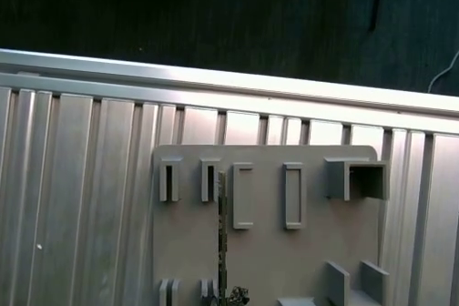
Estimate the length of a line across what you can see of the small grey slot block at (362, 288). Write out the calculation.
Real size ≈ 4.7 cm
Edges: (328, 288), (386, 288)
Size in pixels = 386 - 328 = 58 px
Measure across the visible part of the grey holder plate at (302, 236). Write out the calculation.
Real size ≈ 20.7 cm
Edges: (153, 245), (377, 247)
Size in pixels = sqrt((377 - 153)^2 + (247 - 245)^2) = 224 px
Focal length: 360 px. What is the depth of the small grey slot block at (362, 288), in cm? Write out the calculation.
Depth = focal length * real size / size in pixels = 360 * 4.7 / 58 = 29.2 cm
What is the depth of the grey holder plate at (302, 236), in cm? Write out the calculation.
Depth = focal length * real size / size in pixels = 360 * 20.7 / 224 = 33.3 cm
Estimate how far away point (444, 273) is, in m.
0.338
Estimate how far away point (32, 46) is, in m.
1.148
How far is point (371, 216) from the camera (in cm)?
33.2
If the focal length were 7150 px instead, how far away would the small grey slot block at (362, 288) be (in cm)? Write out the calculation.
Depth = focal length * real size / size in pixels = 7150 * 4.7 / 58 = 579.4 cm
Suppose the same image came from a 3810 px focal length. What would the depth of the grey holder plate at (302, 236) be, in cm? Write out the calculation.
Depth = focal length * real size / size in pixels = 3810 * 20.7 / 224 = 352.1 cm
